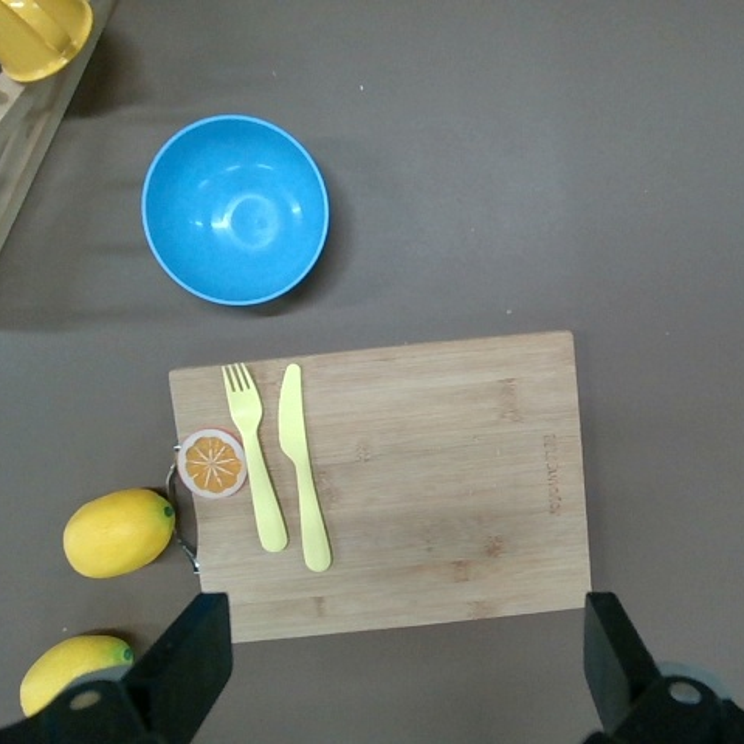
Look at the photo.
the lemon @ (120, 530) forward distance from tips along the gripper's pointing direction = 28cm
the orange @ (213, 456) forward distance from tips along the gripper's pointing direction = 32cm
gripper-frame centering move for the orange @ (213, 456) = left 18cm, down 3cm
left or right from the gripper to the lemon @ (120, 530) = left
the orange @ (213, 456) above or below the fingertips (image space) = above
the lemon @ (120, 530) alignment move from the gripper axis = left 24cm, down 8cm
